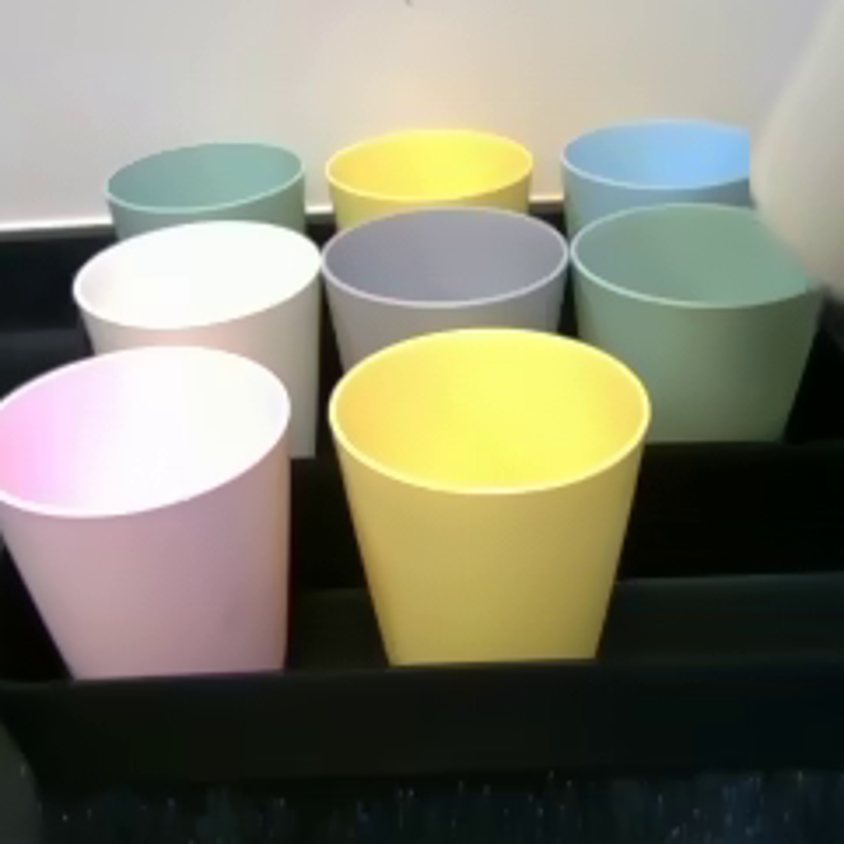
If a plate must go to the left of both the pink cup near column 127, row 453 and the yellow cup near column 488, row 422 in the image, which one must it go beside, the pink cup near column 127, row 453 or the yellow cup near column 488, row 422?
The pink cup
If the yellow cup near column 488, row 422 started tipping sideways toward the pink cup near column 127, row 453, which side of the yellow cup near column 488, row 422, right or left as the camera sees it, would need a brace?
Left
